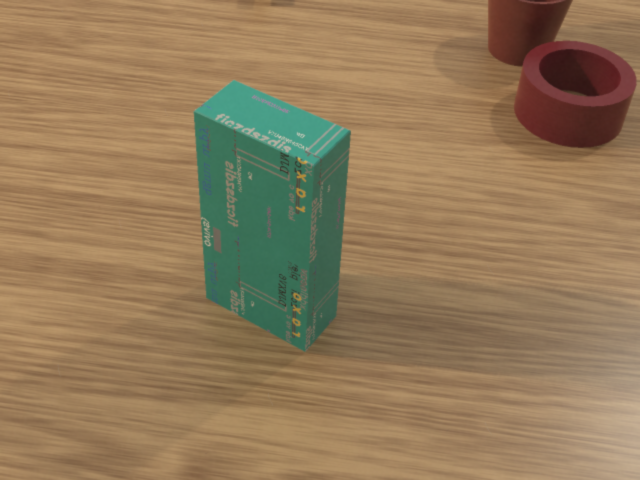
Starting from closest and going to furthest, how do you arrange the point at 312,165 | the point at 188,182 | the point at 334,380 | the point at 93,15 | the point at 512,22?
the point at 312,165
the point at 334,380
the point at 188,182
the point at 512,22
the point at 93,15

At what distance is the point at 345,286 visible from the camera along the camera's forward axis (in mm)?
750

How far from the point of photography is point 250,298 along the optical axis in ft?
2.296

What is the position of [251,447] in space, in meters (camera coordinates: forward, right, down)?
(0.643, -0.046, 0.140)

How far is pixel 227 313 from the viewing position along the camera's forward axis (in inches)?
28.57

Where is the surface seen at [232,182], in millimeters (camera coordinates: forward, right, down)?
(629, -58, -38)

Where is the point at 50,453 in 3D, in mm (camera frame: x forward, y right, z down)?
(633, -180, 142)

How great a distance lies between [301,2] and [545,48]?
0.925 feet

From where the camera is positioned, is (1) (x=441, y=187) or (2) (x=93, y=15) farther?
(2) (x=93, y=15)

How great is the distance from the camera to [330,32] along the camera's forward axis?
1006 millimetres

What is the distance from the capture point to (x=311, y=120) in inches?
23.80

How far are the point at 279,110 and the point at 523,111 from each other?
0.362 meters

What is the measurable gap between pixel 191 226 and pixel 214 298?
0.289 feet

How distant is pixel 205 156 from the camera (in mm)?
629

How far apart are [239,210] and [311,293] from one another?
0.253 feet

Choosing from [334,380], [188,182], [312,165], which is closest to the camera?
[312,165]

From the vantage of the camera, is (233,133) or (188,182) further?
(188,182)

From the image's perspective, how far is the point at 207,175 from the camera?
2.099ft

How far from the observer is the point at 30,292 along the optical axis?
733 millimetres

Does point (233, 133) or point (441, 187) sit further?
point (441, 187)

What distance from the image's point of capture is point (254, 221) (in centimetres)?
64.1

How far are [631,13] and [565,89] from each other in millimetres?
180

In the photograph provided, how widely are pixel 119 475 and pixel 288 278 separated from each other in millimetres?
172
